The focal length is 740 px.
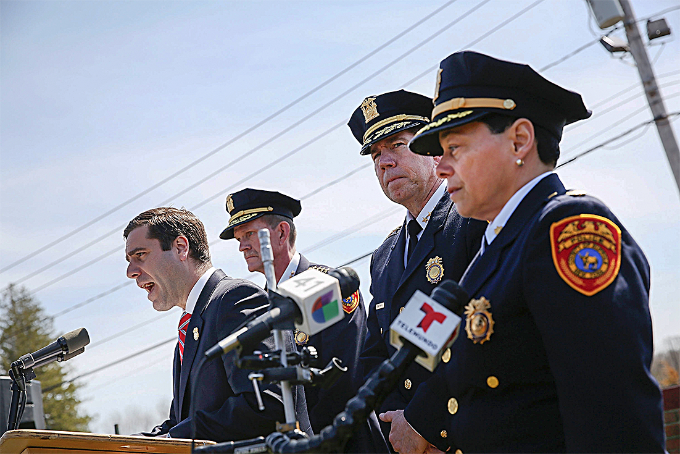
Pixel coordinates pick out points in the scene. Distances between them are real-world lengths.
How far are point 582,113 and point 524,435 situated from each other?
1.11m

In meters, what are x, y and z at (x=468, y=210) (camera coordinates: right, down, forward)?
(0.43, -0.06, 2.46)

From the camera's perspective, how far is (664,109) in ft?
26.1

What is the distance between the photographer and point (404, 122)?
12.8 ft

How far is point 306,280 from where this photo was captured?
2.07 m

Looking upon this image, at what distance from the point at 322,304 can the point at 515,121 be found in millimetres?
896

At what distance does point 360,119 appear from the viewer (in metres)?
4.16

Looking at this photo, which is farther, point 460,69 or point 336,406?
point 336,406

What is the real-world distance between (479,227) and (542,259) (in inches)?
39.4

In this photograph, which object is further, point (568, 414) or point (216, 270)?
point (216, 270)

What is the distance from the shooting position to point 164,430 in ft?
13.0

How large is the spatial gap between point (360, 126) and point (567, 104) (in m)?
1.80

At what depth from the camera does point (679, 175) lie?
7555 millimetres

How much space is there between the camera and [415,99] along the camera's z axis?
4.02 meters

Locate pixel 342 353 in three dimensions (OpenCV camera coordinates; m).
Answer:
(0.02, 0.69, 4.05)

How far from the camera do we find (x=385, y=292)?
354 centimetres

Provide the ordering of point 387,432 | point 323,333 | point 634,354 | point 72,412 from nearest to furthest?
point 634,354 → point 387,432 → point 323,333 → point 72,412

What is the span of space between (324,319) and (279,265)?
10.4 feet

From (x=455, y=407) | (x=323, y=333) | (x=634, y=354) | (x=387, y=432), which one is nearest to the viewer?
(x=634, y=354)

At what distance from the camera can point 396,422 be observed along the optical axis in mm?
3057

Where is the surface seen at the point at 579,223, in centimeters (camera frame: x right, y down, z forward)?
(68, -1, 210)

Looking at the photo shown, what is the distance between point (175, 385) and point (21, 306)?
112 feet

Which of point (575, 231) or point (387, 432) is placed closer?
point (575, 231)
